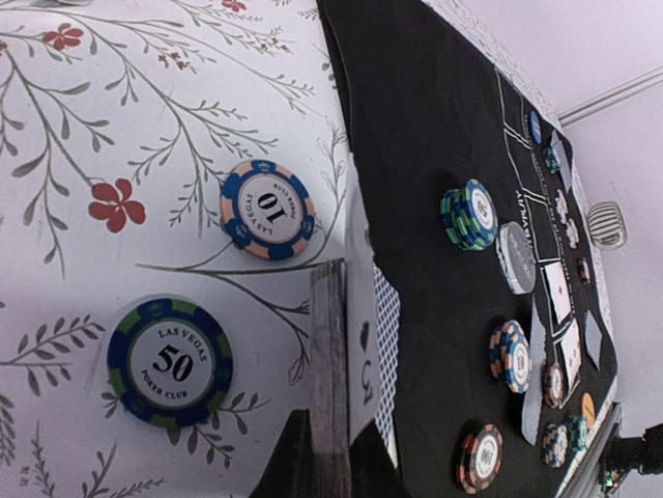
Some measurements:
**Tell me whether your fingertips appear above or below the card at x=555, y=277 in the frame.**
Below.

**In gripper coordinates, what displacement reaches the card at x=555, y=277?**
Right by 24.7 centimetres / down by 8.8 centimetres / forward by 22.2 centimetres.

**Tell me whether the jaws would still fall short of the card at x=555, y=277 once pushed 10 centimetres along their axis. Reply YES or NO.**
YES.

